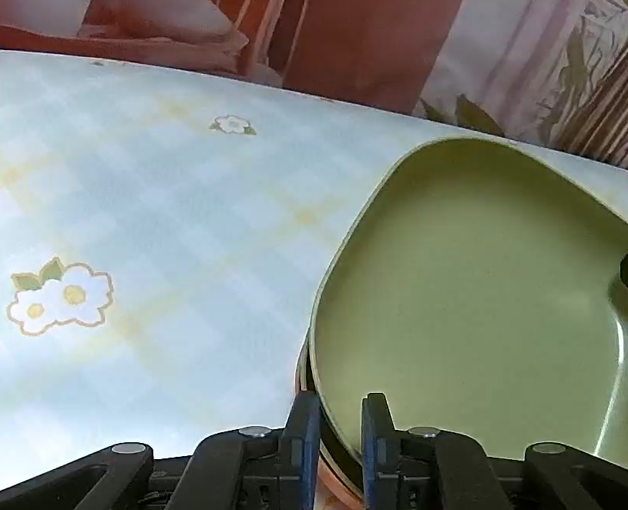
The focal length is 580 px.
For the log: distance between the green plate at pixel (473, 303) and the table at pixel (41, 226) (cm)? 18.1
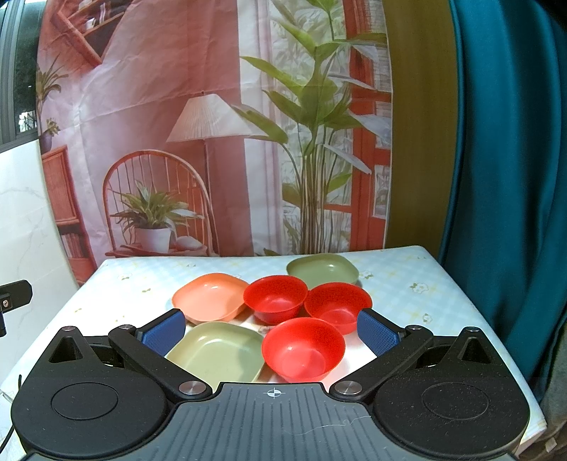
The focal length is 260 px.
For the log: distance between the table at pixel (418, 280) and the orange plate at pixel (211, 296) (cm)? 46.7
